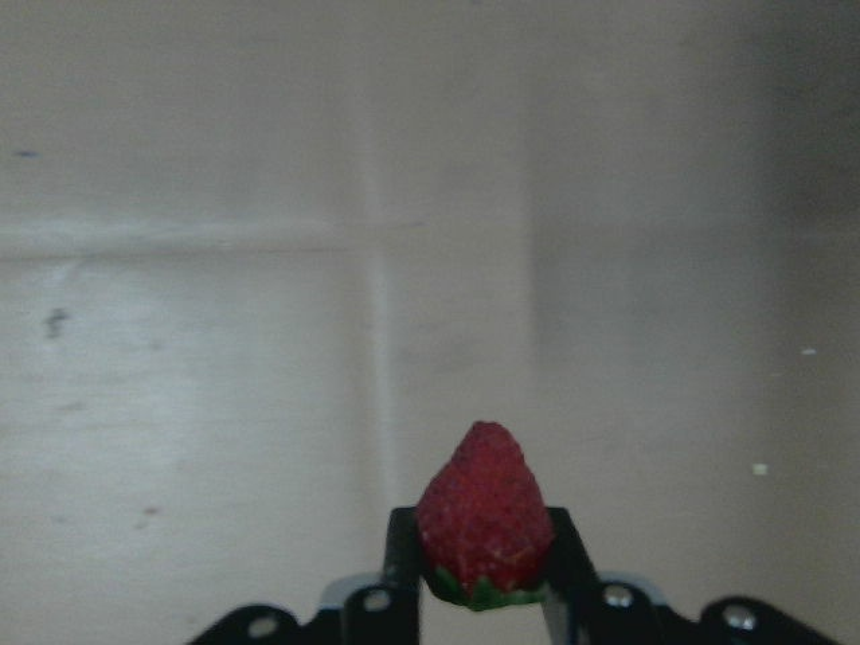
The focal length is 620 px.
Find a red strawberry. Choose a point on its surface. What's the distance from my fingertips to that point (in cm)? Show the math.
Where the fingertips would meet: at (479, 549), depth ~ 16.0 cm
Red strawberry: at (485, 524), depth ~ 12.8 cm
Ahead = object depth - fingertip depth = 12.8 - 16.0 = -3.2 cm
Right of the fingertips ~ -0.1 cm
Down from the fingertips ~ -1.7 cm
Total distance = sqrt(ahead**2 + right**2 + down**2) = sqrt((-3.2)**2 + (-0.1)**2 + (-1.7)**2) = 3.6 cm
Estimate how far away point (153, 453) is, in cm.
23.9
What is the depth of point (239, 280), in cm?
22.7
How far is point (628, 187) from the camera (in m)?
0.227
